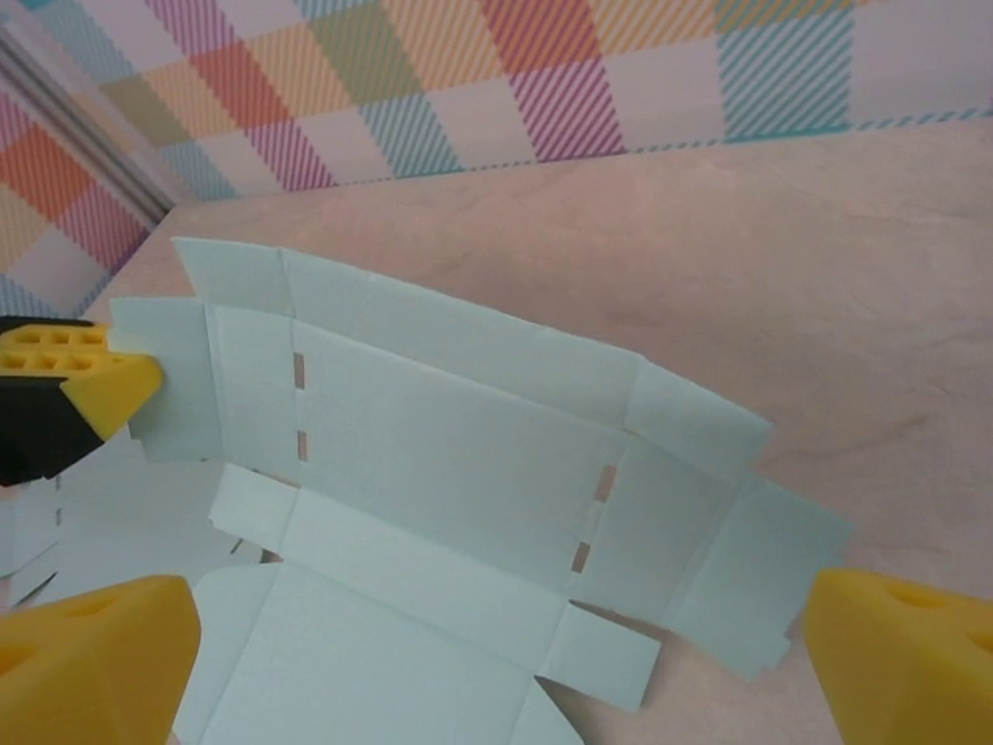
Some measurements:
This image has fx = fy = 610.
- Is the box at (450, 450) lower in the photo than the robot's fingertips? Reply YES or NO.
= NO
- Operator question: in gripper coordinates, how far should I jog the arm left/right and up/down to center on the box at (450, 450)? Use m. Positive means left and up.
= (0.019, -0.074)
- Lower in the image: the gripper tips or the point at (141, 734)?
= the point at (141, 734)
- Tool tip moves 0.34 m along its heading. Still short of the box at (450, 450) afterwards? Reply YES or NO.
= NO
